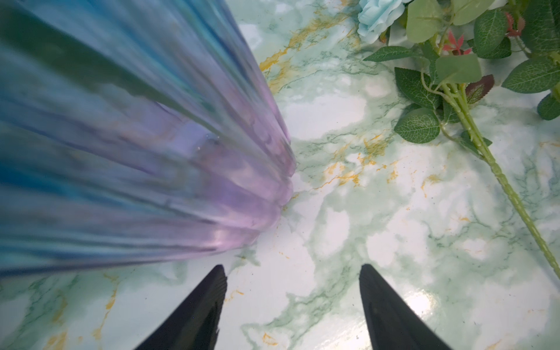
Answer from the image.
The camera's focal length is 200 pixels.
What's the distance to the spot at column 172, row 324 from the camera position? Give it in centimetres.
6.4 centimetres
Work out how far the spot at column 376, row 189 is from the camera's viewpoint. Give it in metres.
0.176 metres
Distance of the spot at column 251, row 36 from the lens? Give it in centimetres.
19.4 centimetres
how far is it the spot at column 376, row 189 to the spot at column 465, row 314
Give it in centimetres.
11.8 centimetres
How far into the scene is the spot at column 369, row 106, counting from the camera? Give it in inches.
7.5 inches
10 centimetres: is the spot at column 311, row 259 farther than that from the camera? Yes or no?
yes
